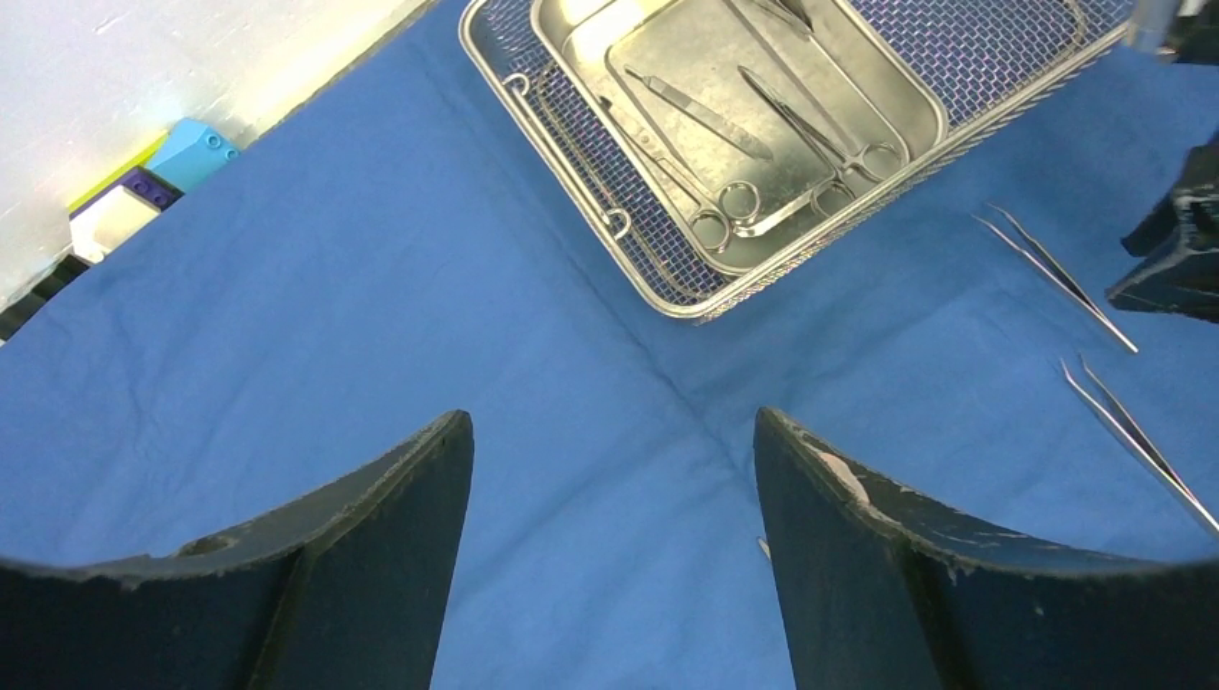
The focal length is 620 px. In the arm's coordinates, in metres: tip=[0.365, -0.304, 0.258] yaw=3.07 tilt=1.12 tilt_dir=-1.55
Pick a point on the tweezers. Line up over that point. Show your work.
Tweezers: pixel (1042, 259)
Going straight down, the gripper lands at: (687, 463)
Gap right in the picture ≈ 0.212 m
Gap up in the picture ≈ 0.114 m
Picture right, in the arm's axes = (cos(yaw), sin(yaw)) = (cos(3.07), sin(3.07)) = (-0.997, 0.072)
Picture up, in the arm's axes = (-sin(yaw), cos(yaw)) = (-0.072, -0.997)
Move = gap right * picture right + gap up * picture up = 0.212 * (-0.997, 0.072) + 0.114 * (-0.072, -0.997) = (-0.220, -0.098) m
New position = tip + move = (0.365, -0.304) + (-0.220, -0.098) = (0.145, -0.402) m
Distance to move = sqrt((-0.220)^2 + (-0.098)^2) = 0.241 m
Lined up before the move (within 0.02 m)? 0.241 >= 0.02, so no
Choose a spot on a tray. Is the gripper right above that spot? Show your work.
Tray: pixel (615, 42)
Going straight down, the gripper lands at: (687, 463)
Gap right in the picture ≈ -0.041 m
Gap up in the picture ≈ 0.288 m
Picture right, in the arm's axes = (cos(yaw), sin(yaw)) = (cos(3.07), sin(3.07)) = (-0.997, 0.072)
Picture up, in the arm's axes = (-sin(yaw), cos(yaw)) = (-0.072, -0.997)
Move = gap right * picture right + gap up * picture up = -0.041 * (-0.997, 0.072) + 0.288 * (-0.072, -0.997) = (0.020, -0.290) m
New position = tip + move = (0.365, -0.304) + (0.020, -0.290) = (0.385, -0.594) m
Distance to move = sqrt(0.020^2 + (-0.290)^2) = 0.291 m
Lined up (within 0.02 m)? 0.291 >= 0.02, so no
